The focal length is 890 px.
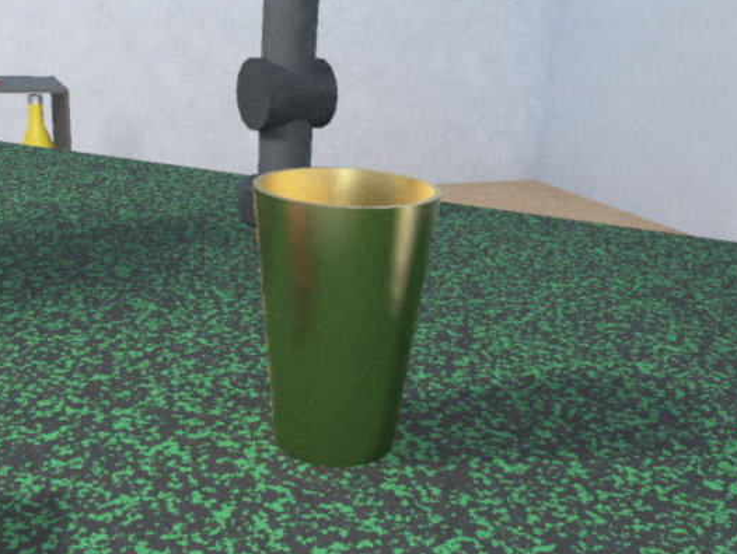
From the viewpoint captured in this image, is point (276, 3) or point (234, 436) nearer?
point (234, 436)

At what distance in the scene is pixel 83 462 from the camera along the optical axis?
36.4 cm

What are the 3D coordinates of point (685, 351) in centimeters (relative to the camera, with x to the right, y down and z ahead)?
(18.6, 4.4, 52.4)

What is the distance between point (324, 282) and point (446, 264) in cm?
33.2

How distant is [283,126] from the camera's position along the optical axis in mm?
709

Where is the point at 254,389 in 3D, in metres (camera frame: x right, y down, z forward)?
(-0.057, 0.056, 0.440)

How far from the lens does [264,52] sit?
0.700 m

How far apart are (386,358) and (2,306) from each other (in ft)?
0.924

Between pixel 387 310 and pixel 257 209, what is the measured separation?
0.065 meters

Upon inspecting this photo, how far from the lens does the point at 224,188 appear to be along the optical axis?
86.0 centimetres

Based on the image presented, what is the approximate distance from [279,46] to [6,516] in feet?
1.497

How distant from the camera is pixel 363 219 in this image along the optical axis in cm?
32.9

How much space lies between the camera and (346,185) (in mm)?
398

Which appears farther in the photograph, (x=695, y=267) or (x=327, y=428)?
(x=695, y=267)

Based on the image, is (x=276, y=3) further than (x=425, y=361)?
Yes

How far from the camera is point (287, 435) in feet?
1.233

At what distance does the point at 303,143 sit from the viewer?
2.362 ft
